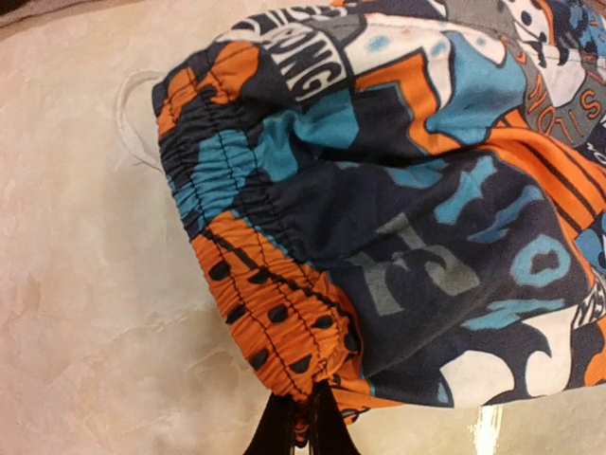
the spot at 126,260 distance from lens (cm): 13.7
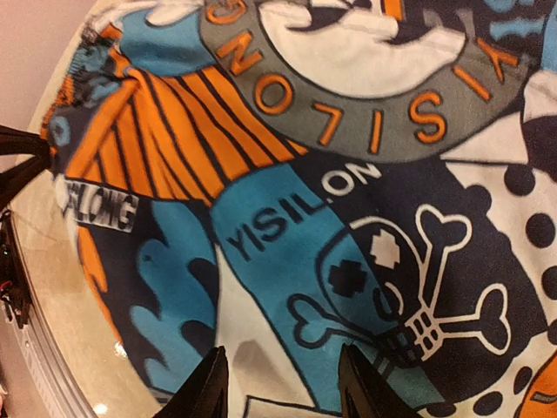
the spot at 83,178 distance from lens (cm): 11.7
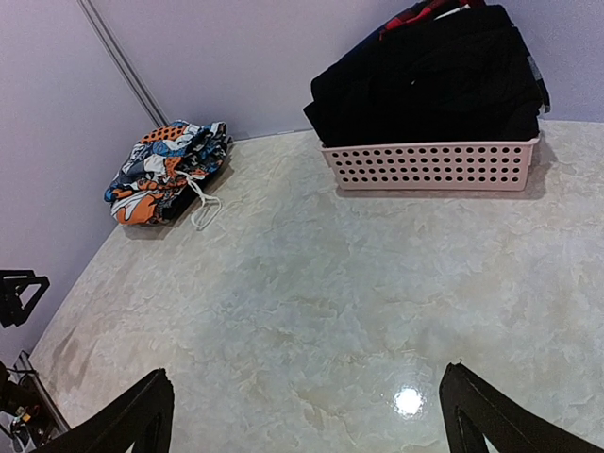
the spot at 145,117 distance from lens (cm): 83.2
